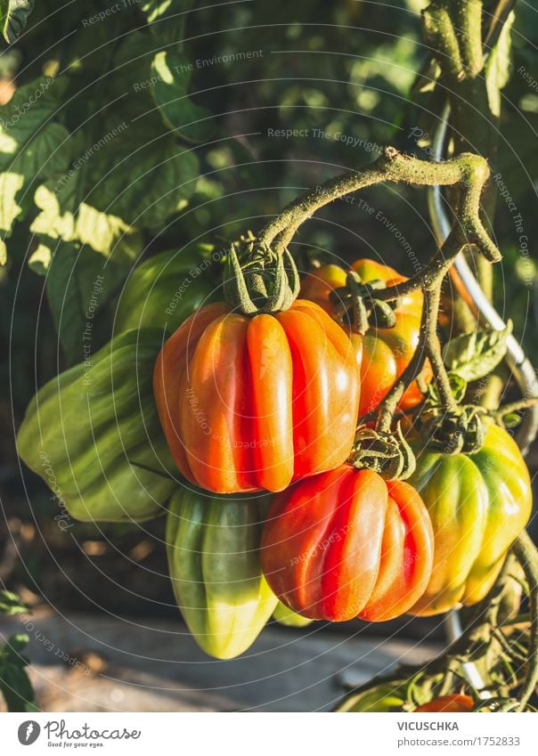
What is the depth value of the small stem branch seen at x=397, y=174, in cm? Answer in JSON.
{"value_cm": 47}
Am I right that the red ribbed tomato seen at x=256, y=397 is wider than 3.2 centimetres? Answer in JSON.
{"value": true}
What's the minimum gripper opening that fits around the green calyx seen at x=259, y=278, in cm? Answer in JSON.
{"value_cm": 3}
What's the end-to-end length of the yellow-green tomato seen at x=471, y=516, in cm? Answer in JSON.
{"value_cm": 8}
